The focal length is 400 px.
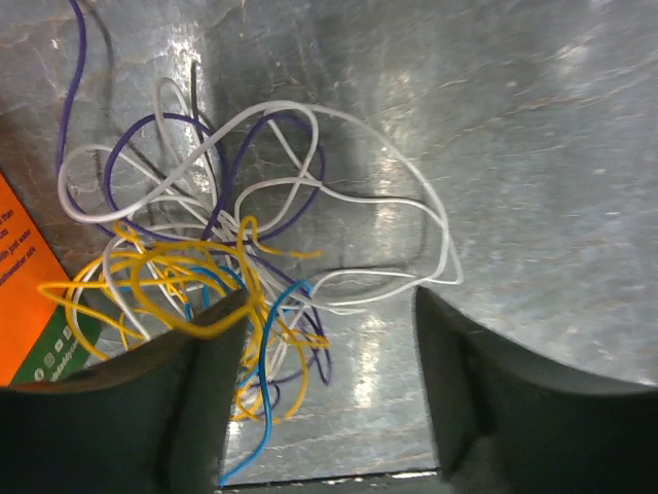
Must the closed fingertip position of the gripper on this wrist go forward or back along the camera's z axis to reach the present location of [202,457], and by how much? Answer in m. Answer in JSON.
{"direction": "back", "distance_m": 0.051}

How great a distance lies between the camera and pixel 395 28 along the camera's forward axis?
14.1 centimetres

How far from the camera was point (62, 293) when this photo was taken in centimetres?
16.5

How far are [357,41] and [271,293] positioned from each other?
111 millimetres

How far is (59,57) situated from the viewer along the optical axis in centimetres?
13.3

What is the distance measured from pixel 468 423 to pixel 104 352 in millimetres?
178

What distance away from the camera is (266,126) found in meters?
0.153

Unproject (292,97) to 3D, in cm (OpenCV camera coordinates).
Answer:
(-1.6, -5.6, 14.9)

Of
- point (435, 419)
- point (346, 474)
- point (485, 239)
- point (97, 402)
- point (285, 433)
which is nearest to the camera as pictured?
point (97, 402)

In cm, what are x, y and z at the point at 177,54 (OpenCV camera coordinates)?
(-5.4, -6.6, 13.7)

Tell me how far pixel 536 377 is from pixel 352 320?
13.7cm

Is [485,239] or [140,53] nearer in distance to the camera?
[140,53]

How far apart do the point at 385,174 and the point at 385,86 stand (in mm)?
34

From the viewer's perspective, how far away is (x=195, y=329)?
0.341 ft

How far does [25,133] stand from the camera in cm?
14.3

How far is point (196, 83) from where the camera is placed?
14.2 cm

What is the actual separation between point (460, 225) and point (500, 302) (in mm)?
55

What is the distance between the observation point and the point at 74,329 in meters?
0.166

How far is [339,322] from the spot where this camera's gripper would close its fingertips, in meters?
0.059

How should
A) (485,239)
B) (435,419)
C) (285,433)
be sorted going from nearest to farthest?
(435,419) < (485,239) < (285,433)

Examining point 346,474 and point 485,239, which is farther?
point 346,474

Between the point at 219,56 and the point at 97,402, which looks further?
the point at 219,56

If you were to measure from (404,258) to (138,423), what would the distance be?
14.2 centimetres

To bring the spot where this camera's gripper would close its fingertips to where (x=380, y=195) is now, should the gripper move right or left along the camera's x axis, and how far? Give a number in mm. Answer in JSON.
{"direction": "right", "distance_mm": 22}

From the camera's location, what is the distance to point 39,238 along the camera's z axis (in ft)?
0.522

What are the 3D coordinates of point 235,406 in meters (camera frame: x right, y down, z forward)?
(-0.055, 0.088, 0.223)

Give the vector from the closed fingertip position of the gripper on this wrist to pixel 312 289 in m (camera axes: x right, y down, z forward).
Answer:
(-0.009, 0.000, 0.043)
